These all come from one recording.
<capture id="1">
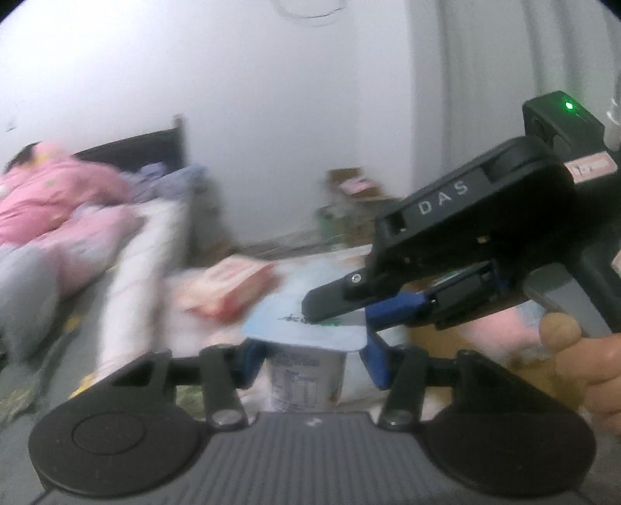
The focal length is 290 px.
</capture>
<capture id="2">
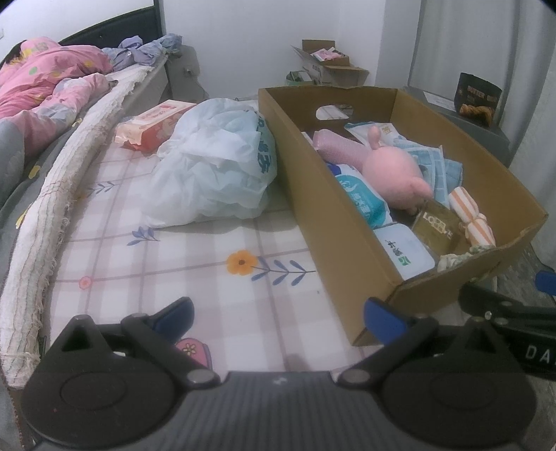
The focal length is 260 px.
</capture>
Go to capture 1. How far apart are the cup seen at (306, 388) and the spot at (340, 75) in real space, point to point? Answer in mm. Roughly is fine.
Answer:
Roughly 2117mm.
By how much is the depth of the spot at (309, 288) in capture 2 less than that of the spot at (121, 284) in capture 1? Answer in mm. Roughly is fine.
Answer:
254mm.
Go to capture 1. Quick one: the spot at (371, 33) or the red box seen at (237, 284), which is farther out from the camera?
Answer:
The spot at (371, 33).
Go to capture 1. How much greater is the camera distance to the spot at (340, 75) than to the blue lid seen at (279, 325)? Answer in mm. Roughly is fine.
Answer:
Roughly 1576mm.
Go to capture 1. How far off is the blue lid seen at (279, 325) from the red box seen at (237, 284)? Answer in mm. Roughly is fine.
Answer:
Roughly 409mm.
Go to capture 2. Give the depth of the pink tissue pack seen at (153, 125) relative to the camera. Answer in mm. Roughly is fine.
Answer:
Roughly 456mm.
